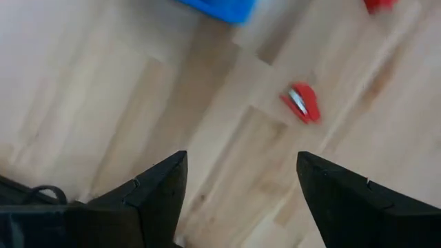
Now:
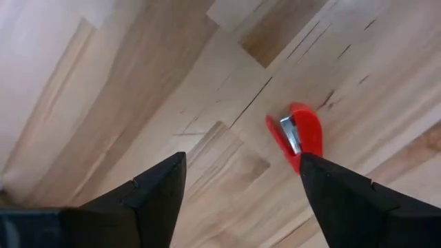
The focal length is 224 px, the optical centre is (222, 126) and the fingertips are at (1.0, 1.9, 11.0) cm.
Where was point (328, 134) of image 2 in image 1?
[319, 96]
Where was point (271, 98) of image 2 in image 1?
[279, 82]
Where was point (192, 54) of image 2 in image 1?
[223, 72]
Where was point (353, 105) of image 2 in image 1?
[329, 74]
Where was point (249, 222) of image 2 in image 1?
[282, 170]
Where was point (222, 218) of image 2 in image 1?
[263, 172]
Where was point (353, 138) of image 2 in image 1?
[334, 95]
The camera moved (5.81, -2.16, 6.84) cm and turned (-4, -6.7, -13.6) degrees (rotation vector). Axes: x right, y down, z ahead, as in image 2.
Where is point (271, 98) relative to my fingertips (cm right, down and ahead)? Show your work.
Same point in image 1: (279, 82)
Lens distortion: small
Without the rotation = (279, 82) rotated by (4, 6.7, 13.6) degrees = (320, 82)
Shift in x = 320 - 271 = 49 px
Pixels from centre = 320 - 222 = 98 px
Depth = (focal length × move right - pixels from centre × move ahead) / shift = (224 × 5.81 - 98 × 6.84) / 49 = (1301.44 - 670.32) / 49 = 631.12 / 49 = 12.9 cm
Right of the camera = (x - centre x) × depth / focal length = (271 - 222) × 12.9 / 224 = 2.8 cm
Down from the camera = (y - centre y) × depth / focal length = (98 - 126) × 12.9 / 224 = -1.6 cm
Offset = (right, down, depth) - fingertips = (2.8, -1.6, 12.9) - (1.0, 1.9, 11.0) = (1.8, -3.5, 1.9) cm
Would the fingertips close on that exact spot? no
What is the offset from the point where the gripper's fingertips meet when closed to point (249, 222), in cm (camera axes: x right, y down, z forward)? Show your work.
Same point in image 1: (282, 170)
Lens distortion: small
Without the rotation = (282, 170) rotated by (4, 6.7, 13.6) degrees = (299, 172)
Shift in x = 299 - 249 = 50 px
Pixels from centre = 299 - 222 = 77 px
Depth = (focal length × move right - pixels from centre × move ahead) / shift = (224 × 5.81 - 77 × 6.84) / 50 = (1301.44 - 526.68) / 50 = 774.76 / 50 = 15.5 cm
Right of the camera = (x - centre x) × depth / focal length = (249 - 222) × 15.5 / 224 = 1.9 cm
Down from the camera = (y - centre y) × depth / focal length = (222 - 126) × 15.5 / 224 = 6.6 cm
Offset = (right, down, depth) - fingertips = (1.9, 6.6, 15.5) - (1.0, 1.9, 11.0) = (0.9, 4.7, 4.5) cm
Would the fingertips close on that exact spot? no
